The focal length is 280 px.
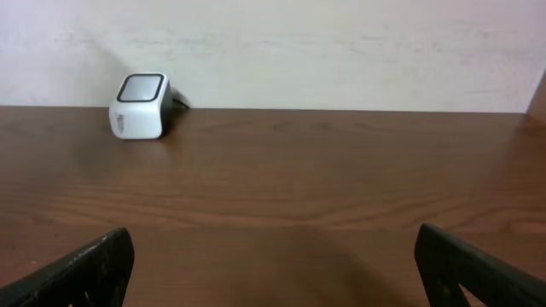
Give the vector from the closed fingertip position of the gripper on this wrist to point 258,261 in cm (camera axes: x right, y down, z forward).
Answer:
(-1.1, 7.4, 18.0)

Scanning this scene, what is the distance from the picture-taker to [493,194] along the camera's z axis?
360 millimetres

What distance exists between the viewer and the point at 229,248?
288mm

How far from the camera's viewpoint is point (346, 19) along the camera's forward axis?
1.653 ft

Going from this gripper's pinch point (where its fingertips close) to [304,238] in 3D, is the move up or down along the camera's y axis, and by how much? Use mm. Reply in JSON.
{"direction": "down", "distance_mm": 58}

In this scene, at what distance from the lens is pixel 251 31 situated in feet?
1.704

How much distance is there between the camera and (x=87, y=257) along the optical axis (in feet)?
0.238

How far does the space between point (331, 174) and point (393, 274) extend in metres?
0.162

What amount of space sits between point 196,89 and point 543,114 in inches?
27.69

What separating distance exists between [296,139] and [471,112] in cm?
39.9

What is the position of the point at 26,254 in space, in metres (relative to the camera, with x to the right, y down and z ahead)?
(-0.251, 0.105, 0.282)

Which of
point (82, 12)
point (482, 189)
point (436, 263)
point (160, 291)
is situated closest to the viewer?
point (436, 263)

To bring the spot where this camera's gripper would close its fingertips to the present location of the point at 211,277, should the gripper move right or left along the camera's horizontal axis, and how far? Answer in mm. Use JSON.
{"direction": "left", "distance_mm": 56}

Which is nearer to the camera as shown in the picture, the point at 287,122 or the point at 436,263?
the point at 436,263

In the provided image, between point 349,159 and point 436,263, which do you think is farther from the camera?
point 349,159

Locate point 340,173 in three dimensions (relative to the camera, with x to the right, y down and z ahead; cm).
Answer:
(10.1, 3.0, 39.9)

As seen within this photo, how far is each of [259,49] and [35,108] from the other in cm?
51.0

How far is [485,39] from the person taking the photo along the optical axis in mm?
515

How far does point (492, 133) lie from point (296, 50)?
39.5 cm

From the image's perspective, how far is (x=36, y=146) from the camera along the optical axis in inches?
18.35

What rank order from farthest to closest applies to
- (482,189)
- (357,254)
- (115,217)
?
(482,189), (115,217), (357,254)

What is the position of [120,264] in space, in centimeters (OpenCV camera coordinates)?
(-4.5, 3.4, 8.3)

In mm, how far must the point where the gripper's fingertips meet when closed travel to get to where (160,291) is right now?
204

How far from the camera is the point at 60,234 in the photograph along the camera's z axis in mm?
305

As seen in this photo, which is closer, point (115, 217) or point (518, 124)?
point (115, 217)

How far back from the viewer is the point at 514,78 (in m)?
0.550

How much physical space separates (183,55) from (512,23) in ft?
2.018
